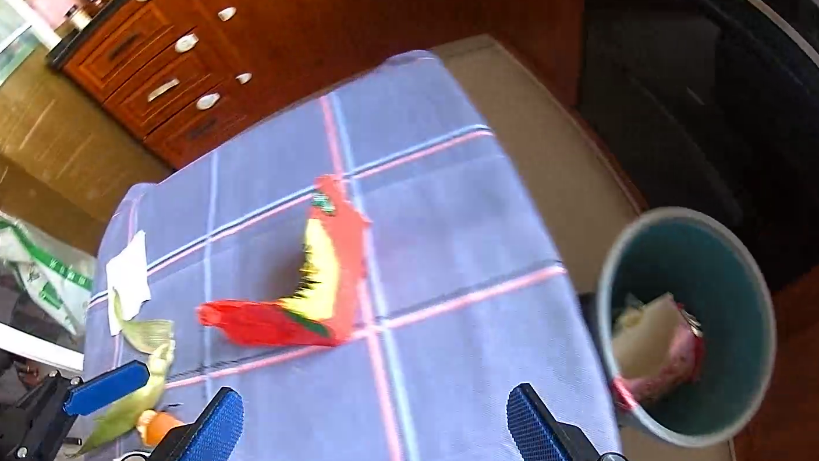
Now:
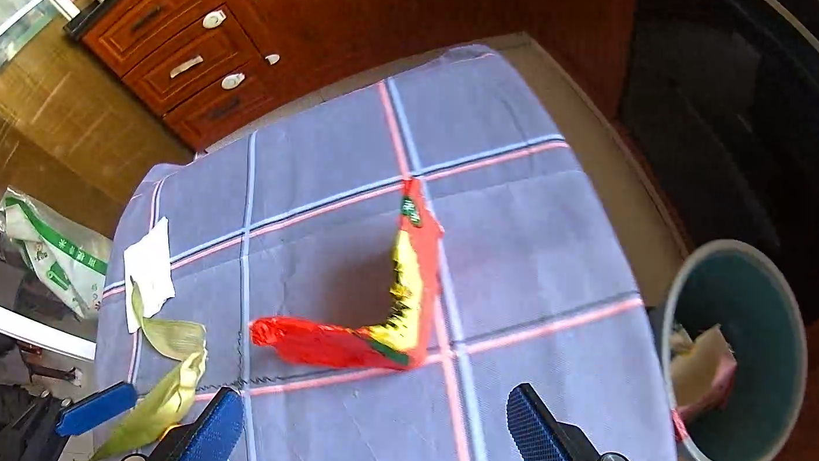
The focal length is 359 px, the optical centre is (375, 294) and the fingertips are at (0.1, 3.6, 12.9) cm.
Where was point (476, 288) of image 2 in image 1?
[398, 269]
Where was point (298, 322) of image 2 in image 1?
[236, 303]
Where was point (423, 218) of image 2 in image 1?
[339, 208]
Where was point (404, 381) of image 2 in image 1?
[335, 356]
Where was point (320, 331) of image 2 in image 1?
[255, 311]
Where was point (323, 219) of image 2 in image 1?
[272, 220]
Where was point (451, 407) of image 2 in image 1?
[377, 377]
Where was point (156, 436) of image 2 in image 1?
[133, 423]
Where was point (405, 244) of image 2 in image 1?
[316, 230]
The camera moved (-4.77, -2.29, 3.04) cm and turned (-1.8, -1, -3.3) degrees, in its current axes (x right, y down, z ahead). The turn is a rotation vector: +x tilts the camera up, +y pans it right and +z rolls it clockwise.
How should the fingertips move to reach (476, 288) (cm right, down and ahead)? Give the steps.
In image 1: (398, 269)
Lens distortion: small
Corrected for the turn = (398, 269) rotated by (1.8, 1, 3.3) degrees = (406, 259)
Shift in x = 406 − 476 = -70 px
Pixels from centre = 406 − 375 = 31 px
Depth = (focal length × move right − pixels from centre × move ahead) ÷ shift = (359 × (-4.77) − 31 × 3.04) ÷ (-70) = (-1712.43 − 94.24) ÷ (-70) = -1806.67 ÷ (-70) = 25.8 cm
Right of the camera ≈ 7.4 cm
Down from the camera ≈ -0.4 cm
Offset = (right, down, depth) − fingertips = (7.4, -0.4, 25.8) − (0.1, 3.6, 12.9) = (7.3, -4.0, 12.9) cm
Would closing now pinch that exact spot? no
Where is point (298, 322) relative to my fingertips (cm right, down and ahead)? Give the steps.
In image 1: (236, 303)
Lens distortion: too large to triangulate
Depth by eye ≈ 19.8 cm
Right of the camera = (x − centre x) × depth ÷ focal length = (298 − 375) × 19.8 ÷ 359 = -4.2 cm
Down from the camera = (y − centre y) × depth ÷ focal length = (322 − 294) × 19.8 ÷ 359 = 1.5 cm
Offset = (right, down, depth) − fingertips = (-4.2, 1.5, 19.8) − (0.1, 3.6, 12.9) = (-4.3, -2.1, 6.9) cm
Would closing now pinch that exact spot? no
